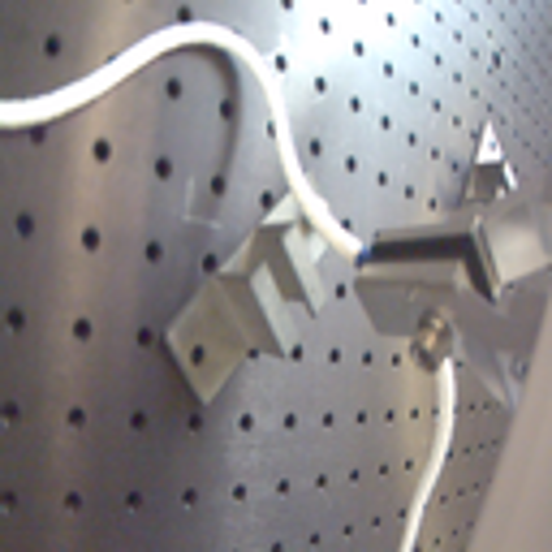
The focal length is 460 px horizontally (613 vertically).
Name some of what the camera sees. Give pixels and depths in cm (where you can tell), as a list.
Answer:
- fixture (243, 308): 17.7 cm
- cable (278, 131)

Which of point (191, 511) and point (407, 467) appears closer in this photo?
point (191, 511)

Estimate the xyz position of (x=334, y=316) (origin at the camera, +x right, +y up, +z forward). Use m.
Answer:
(0.027, -0.014, 0.225)

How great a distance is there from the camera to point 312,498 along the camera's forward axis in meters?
0.22

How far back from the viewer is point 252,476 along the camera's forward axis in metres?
0.20

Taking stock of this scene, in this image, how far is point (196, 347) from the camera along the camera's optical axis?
18.4 centimetres

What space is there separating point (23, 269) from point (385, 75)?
202 mm

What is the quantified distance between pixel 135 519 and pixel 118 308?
0.06 metres

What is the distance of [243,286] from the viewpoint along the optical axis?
6.58 inches

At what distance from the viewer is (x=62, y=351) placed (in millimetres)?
148

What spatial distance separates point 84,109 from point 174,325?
7.0 centimetres

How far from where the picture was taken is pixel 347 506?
0.777 ft

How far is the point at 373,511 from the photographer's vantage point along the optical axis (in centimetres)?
25.1

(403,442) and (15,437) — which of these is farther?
(403,442)

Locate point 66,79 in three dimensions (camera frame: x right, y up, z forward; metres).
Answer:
(-0.076, 0.054, 0.145)

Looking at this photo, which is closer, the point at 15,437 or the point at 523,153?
the point at 15,437

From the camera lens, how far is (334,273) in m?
0.22

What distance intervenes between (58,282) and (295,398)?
0.12 meters
